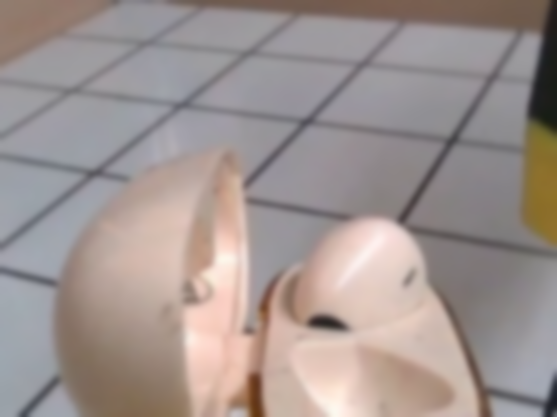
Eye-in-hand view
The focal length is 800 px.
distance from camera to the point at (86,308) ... 2.7 inches
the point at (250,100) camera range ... 22.7 inches
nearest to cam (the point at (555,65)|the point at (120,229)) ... The point at (120,229)
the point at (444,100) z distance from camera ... 21.4 inches
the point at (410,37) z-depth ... 25.6 inches
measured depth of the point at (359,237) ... 3.5 inches
